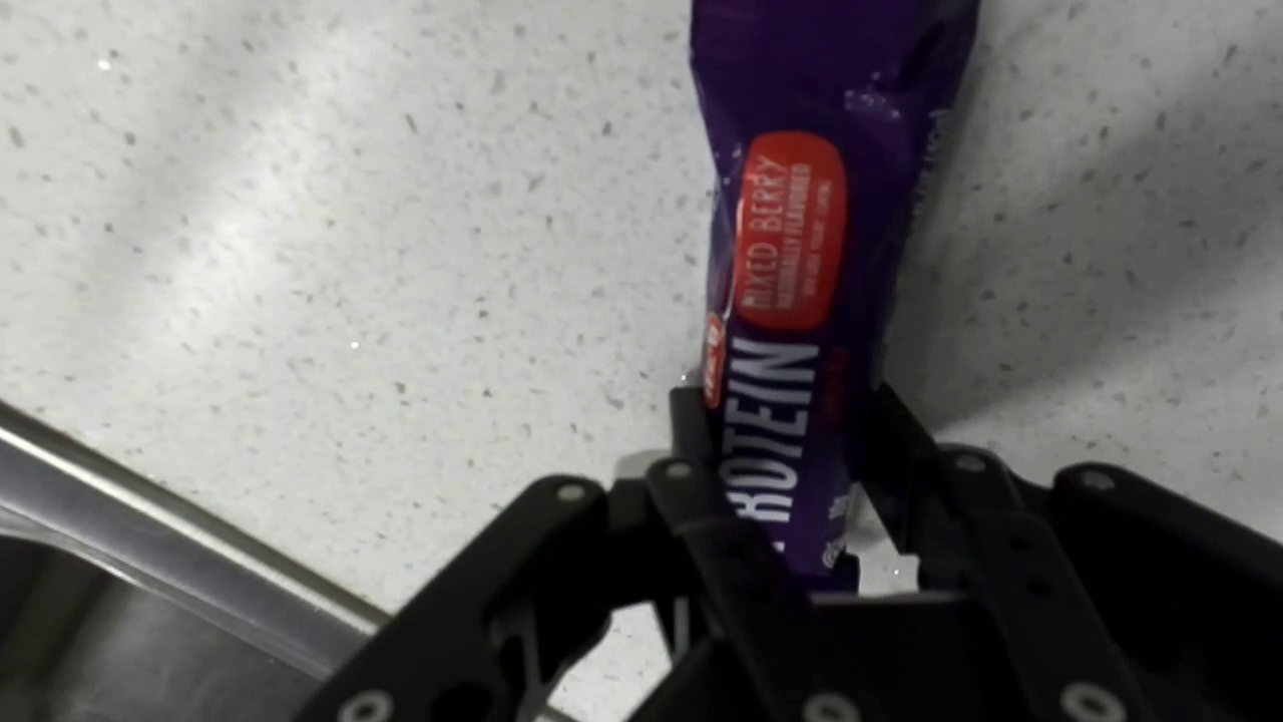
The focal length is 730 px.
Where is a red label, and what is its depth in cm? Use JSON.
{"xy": [790, 214], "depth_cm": 12.4}
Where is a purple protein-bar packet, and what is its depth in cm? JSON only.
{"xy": [826, 73], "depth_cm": 11.5}
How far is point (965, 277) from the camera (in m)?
0.153
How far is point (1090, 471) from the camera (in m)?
0.121
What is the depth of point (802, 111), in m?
0.118
